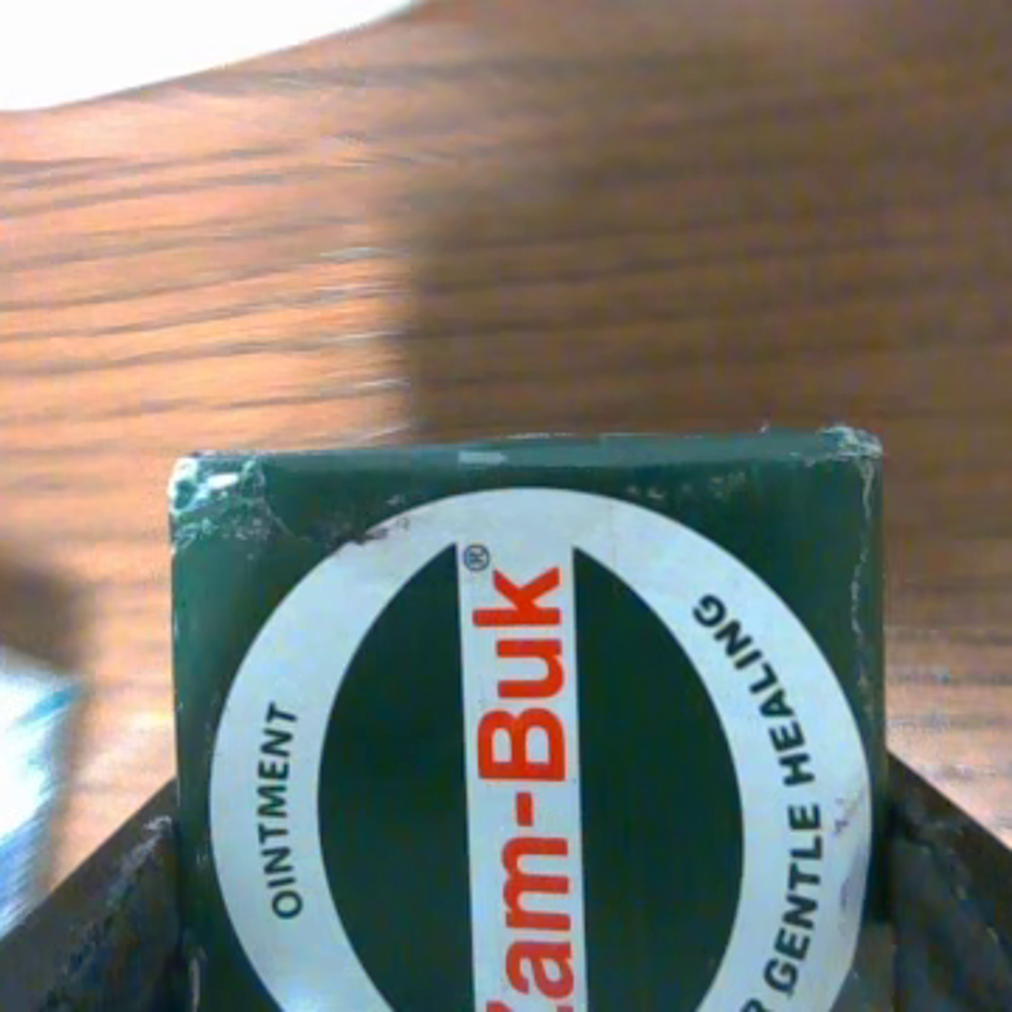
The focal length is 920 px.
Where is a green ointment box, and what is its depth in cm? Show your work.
Position in the image: (535, 749)
Edges: (179, 731), (882, 717)
Apparent size = √((882 − 179)² + (731 − 717)²) = 703 px
Real size ≈ 5.9 cm
Distance = focal length × real size ÷ apparent size = 920 × 5.9 ÷ 703 = 7.7 cm
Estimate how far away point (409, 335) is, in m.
0.128
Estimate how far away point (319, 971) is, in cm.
7.7
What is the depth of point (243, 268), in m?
0.133
